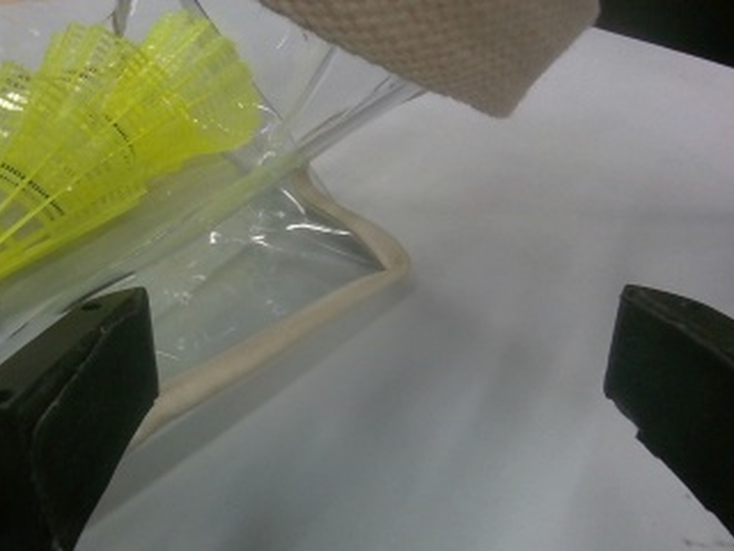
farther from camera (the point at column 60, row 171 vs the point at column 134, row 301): The point at column 60, row 171.
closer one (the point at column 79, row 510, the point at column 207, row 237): The point at column 79, row 510.
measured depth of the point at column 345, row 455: 0.14 metres.
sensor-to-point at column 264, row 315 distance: 0.17 metres.
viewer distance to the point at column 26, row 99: 0.15 metres.
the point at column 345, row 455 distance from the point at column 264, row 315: 0.06 metres.
